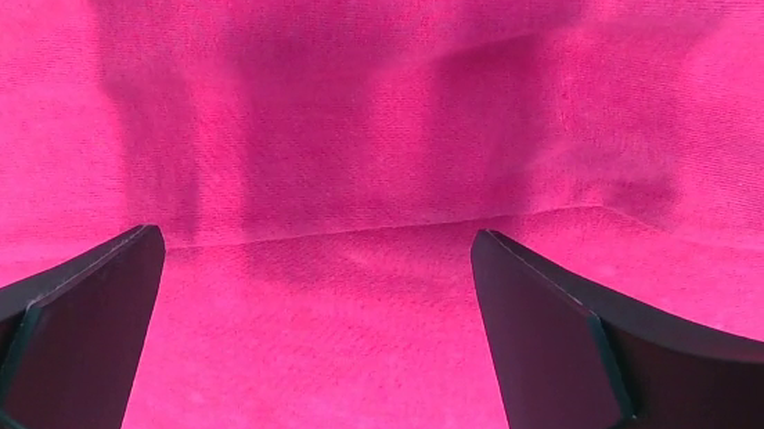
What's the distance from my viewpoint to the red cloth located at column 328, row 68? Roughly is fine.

around 143 mm

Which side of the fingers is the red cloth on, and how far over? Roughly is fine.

right 4 mm

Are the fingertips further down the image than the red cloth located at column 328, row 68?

yes

